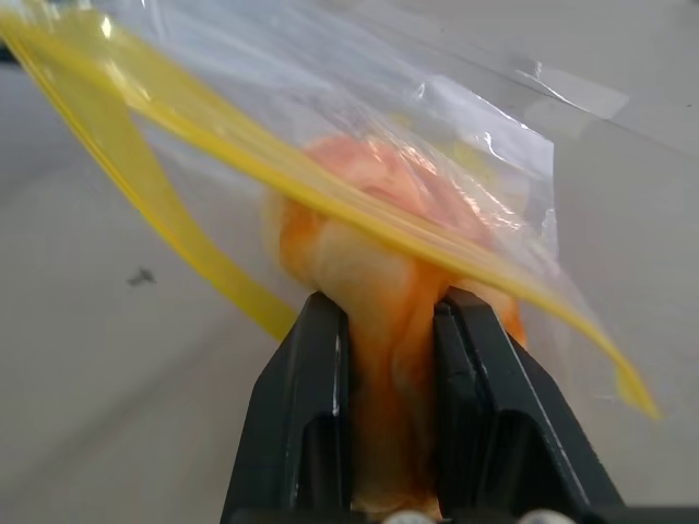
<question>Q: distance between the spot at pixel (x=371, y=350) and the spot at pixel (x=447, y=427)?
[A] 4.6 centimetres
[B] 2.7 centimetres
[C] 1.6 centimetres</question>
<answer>[C] 1.6 centimetres</answer>
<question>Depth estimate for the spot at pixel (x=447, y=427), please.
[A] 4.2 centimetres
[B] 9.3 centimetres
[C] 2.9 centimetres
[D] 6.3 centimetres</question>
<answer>[D] 6.3 centimetres</answer>
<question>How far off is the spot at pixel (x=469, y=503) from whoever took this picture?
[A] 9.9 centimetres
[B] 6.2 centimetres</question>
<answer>[B] 6.2 centimetres</answer>
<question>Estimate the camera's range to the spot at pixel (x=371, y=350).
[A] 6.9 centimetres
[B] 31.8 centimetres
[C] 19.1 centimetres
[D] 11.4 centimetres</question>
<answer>[A] 6.9 centimetres</answer>
